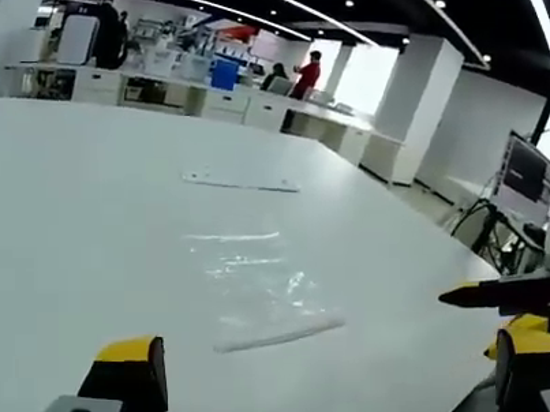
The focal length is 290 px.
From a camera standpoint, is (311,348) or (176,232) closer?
(311,348)

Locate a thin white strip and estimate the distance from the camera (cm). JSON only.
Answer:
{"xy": [242, 183], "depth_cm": 65.2}

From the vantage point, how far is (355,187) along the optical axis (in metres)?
0.891

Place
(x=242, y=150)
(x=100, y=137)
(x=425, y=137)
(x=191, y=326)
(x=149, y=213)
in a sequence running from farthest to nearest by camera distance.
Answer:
(x=425, y=137), (x=242, y=150), (x=100, y=137), (x=149, y=213), (x=191, y=326)

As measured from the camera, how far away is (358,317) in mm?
361

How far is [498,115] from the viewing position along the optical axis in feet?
11.119

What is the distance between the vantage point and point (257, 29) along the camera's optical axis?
5677 mm

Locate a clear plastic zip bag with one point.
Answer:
(255,283)

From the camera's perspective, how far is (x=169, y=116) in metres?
1.008

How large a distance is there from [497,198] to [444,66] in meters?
3.930

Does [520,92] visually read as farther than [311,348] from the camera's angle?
Yes

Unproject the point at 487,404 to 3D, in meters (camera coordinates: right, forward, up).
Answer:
(0.232, 0.205, -0.238)

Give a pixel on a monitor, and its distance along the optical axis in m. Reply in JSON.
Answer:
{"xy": [526, 164], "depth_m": 0.662}

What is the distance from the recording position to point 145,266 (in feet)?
1.097

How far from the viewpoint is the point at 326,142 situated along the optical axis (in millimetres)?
3369

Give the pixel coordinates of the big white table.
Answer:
[7,217]

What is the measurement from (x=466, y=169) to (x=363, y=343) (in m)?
4.673

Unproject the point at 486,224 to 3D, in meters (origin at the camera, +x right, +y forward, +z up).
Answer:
(0.704, 0.780, -0.065)

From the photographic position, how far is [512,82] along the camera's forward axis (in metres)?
3.182

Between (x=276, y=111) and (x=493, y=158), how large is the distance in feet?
11.189

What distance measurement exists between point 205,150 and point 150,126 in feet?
0.787
